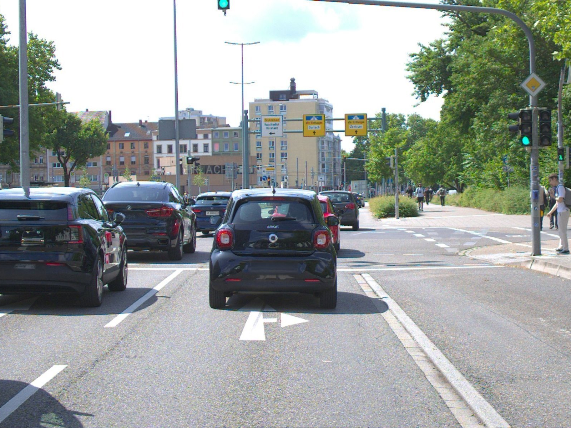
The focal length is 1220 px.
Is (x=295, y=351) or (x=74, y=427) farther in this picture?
(x=295, y=351)

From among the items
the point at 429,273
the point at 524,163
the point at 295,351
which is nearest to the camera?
the point at 295,351

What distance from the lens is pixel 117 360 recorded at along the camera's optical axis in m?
10.5

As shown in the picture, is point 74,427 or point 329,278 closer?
point 74,427

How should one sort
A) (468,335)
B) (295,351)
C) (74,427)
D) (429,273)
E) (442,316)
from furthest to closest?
(429,273) > (442,316) > (468,335) > (295,351) > (74,427)

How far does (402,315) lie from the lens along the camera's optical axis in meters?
14.7

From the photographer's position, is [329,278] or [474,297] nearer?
[329,278]

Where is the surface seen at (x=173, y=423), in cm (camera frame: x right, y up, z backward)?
(-70, -131, -765)

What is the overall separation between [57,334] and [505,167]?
202 ft

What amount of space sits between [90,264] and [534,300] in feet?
18.3

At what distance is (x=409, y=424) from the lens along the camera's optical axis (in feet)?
25.4

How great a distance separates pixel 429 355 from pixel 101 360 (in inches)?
116

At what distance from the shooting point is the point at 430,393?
29.4 ft

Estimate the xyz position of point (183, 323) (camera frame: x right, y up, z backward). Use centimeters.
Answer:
(-112, -120, -1346)

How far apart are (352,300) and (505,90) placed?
5804 centimetres

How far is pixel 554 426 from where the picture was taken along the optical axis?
7683mm

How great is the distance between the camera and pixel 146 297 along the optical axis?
16.6 m

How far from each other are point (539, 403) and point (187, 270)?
46.4 ft

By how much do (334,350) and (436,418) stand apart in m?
3.55

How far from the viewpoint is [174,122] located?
5736 cm

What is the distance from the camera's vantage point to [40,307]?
49.9 ft

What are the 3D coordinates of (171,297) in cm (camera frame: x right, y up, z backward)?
(-156, -114, -1670)

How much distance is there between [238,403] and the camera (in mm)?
8357
